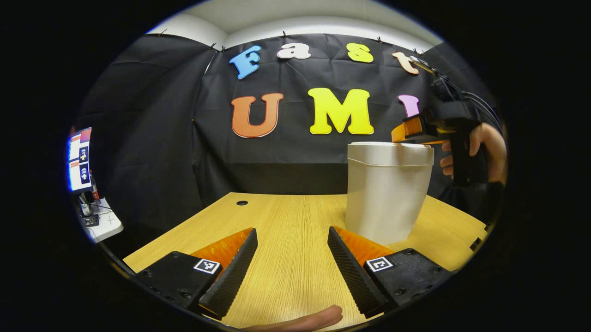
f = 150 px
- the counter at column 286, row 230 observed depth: 40 cm.
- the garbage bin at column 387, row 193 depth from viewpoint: 24 cm.
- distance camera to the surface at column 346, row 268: 8 cm.
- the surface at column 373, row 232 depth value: 27 cm.
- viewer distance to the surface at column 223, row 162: 74 cm.
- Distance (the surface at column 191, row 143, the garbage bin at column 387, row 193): 95 cm.
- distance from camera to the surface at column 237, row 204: 59 cm.
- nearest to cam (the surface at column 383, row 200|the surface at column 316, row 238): The surface at column 383, row 200.
